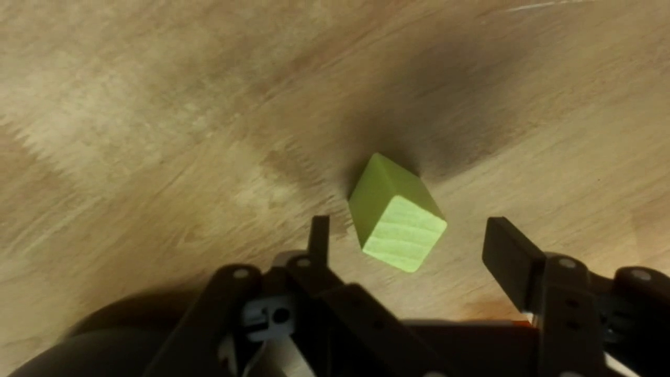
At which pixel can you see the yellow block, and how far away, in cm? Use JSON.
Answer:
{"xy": [404, 234], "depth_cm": 14.8}

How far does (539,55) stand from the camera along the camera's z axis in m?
0.155

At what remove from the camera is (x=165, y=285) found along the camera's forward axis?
0.191m

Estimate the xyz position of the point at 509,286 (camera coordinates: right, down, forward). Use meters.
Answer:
(0.064, 0.036, 0.144)

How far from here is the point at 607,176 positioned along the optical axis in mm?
194

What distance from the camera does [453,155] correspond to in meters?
0.175

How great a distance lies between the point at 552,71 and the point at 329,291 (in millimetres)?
133

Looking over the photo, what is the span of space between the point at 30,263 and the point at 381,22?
0.184 m

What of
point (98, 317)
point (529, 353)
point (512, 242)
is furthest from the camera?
point (98, 317)

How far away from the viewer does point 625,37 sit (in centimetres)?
15.6

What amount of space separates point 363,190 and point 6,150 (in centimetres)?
13.9

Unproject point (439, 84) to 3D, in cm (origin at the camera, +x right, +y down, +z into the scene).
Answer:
(4.1, -4.3, 15.5)

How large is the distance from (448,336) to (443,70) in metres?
0.104

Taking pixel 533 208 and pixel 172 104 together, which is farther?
pixel 533 208

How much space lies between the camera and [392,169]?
0.162m

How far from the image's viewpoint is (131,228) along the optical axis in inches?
6.74

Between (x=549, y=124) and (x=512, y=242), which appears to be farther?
(x=549, y=124)

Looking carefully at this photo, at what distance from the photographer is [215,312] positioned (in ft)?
0.315
